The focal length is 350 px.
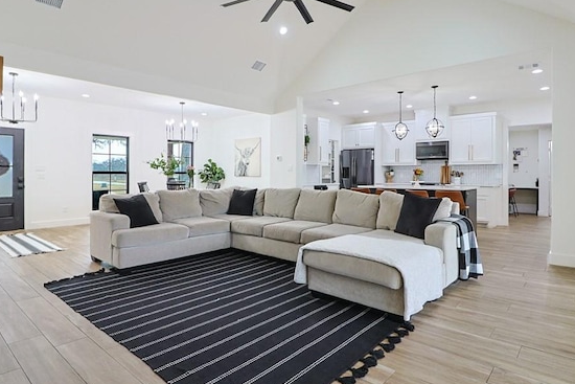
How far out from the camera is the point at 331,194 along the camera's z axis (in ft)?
15.8

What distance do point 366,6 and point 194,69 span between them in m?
3.11

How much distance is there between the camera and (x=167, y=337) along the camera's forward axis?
8.07ft

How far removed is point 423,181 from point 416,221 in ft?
19.3

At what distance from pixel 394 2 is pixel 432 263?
442 cm

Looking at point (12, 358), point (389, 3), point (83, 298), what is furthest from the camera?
point (389, 3)

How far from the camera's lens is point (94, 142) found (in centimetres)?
820

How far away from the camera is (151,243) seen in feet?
13.7

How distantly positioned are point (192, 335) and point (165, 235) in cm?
204

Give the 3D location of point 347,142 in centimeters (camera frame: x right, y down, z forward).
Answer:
(174, -142, 1006)

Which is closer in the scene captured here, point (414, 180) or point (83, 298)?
point (83, 298)

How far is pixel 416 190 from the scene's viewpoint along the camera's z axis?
6.06 meters

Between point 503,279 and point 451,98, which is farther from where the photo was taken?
point 451,98

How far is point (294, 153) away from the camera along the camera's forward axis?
24.3 ft

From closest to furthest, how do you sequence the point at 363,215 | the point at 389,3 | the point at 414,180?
the point at 363,215
the point at 389,3
the point at 414,180

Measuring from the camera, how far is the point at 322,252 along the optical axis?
3008mm

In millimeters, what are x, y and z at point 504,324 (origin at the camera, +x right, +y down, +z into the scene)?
(1616, 987, 2586)

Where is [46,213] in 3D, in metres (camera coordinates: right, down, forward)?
(-5.04, 0.45, 7.47)

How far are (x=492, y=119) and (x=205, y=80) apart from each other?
6060mm

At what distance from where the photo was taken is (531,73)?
5.78 meters

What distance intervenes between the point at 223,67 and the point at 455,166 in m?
5.93

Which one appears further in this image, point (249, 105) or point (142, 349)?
point (249, 105)

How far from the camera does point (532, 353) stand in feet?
7.19
